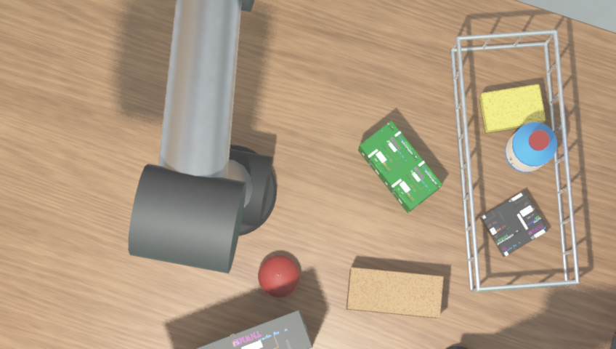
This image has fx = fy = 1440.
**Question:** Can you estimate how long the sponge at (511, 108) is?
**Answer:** Approximately 0.10m

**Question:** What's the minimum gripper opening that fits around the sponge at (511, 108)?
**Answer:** Approximately 0.06m

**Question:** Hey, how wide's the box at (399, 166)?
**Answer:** Approximately 0.07m

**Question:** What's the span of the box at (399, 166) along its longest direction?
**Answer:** Approximately 0.13m

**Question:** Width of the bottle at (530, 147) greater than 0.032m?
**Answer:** Yes

